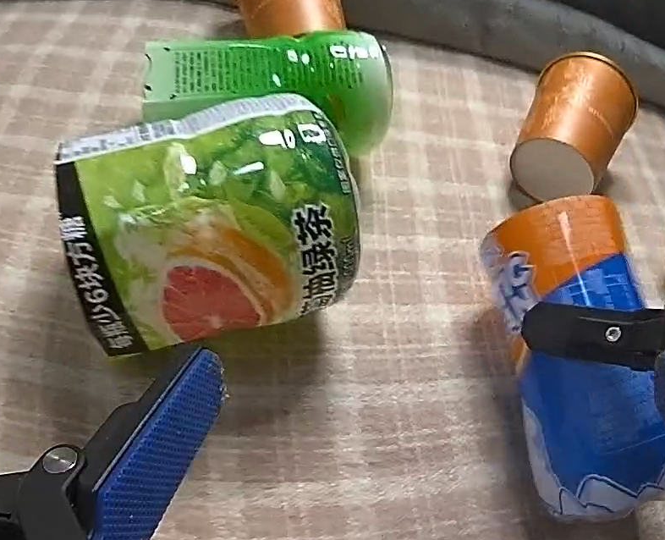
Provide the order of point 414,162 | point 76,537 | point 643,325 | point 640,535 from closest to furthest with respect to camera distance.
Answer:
point 76,537, point 643,325, point 640,535, point 414,162

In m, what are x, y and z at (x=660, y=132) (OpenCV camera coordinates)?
(0.277, -0.113, 0.369)

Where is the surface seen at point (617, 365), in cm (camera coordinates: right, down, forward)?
(9.7, 3.6, 16.0)

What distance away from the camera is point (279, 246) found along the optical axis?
161mm

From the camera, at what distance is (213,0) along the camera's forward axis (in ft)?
1.058

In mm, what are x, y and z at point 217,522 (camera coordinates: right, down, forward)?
(-45, 91, 170)

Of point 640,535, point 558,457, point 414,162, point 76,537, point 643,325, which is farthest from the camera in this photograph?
point 414,162

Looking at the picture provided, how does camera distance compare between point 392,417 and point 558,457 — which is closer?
point 558,457

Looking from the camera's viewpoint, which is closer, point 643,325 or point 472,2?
point 643,325

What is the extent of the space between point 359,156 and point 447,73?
0.137 metres

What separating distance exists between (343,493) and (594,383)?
0.328 ft

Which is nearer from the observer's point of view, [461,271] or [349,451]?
[349,451]

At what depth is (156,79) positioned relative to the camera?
20.4 cm

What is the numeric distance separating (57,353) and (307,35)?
18.3 cm

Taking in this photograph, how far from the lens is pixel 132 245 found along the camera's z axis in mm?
147

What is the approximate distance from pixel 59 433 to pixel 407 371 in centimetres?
14.5

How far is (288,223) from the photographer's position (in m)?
0.160

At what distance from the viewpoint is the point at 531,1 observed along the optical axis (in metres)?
0.335

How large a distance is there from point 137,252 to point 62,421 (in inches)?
3.31

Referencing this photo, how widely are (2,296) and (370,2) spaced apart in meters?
0.291

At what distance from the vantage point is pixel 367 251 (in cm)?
24.9

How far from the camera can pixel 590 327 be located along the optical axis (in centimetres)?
15.6

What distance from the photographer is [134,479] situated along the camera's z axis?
0.081 metres
